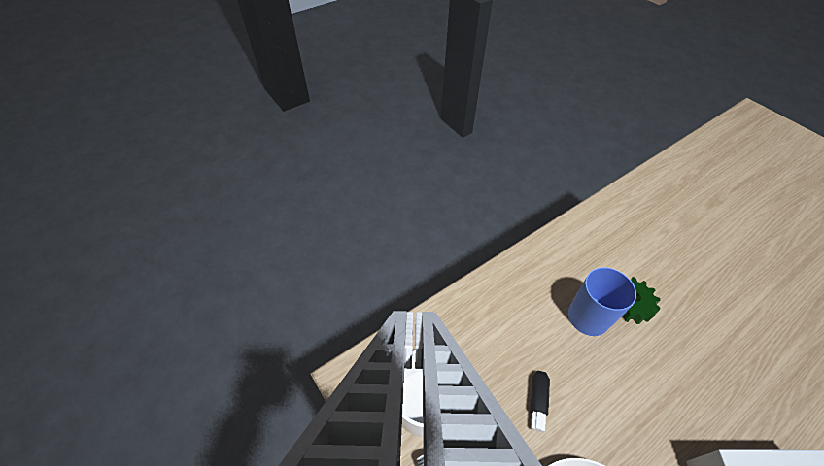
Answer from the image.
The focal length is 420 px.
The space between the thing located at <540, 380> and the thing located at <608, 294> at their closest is 6.7cm.
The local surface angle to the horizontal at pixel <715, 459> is 90 degrees.
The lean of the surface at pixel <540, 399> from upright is 89 degrees.
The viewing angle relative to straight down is 37 degrees.
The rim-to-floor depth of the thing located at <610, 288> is 5.7cm.
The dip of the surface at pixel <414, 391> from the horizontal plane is 0 degrees.
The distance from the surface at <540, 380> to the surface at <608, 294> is 12.4cm.
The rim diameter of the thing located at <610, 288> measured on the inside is 4.6cm.
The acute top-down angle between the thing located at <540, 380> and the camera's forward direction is 13 degrees.
